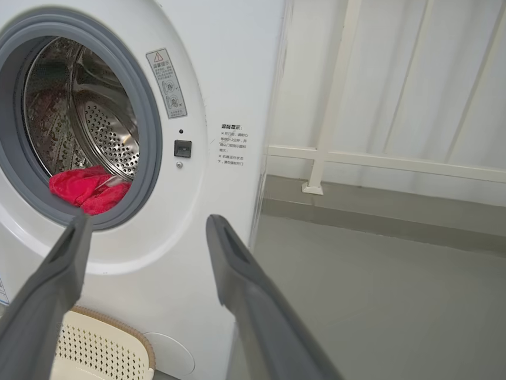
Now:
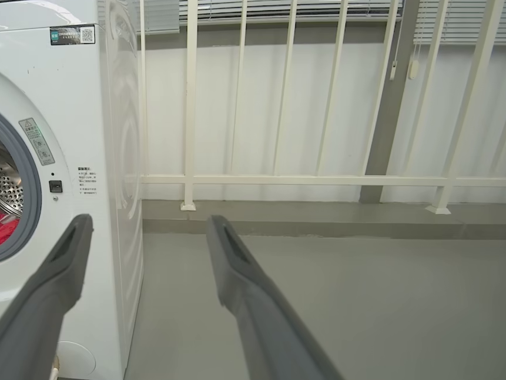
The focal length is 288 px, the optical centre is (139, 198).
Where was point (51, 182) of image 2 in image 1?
[177, 142]
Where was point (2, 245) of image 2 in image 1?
[108, 212]
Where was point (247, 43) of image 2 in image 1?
out of view
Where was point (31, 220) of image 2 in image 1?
[145, 188]
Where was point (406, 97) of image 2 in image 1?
out of view
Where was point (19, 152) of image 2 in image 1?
[141, 98]
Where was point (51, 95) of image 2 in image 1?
[201, 9]
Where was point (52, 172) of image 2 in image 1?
[181, 129]
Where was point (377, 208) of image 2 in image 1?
out of view
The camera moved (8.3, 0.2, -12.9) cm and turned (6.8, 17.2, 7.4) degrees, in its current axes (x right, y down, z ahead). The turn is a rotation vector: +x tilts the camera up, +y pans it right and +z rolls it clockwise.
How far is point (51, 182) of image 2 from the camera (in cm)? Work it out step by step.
In image 1: (177, 142)
Lens distortion: small
Without the rotation = (177, 142) rotated by (-6.8, -17.2, -7.4) degrees = (85, 178)
Shift in x = 85 − 51 = 34 px
Pixels from centre = 85 − 139 = -54 px
Depth = (focal length × move right − pixels from centre × move ahead) / shift = (288 × 8.3 − (-54) × (-12.9)) / 34 = (2390.4 − 696.6) / 34 = 1693.8 / 34 = 49.8 cm
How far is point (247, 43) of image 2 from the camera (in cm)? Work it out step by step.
In image 1: out of view, so can't triangulate
Depth ≈ 130.5 cm
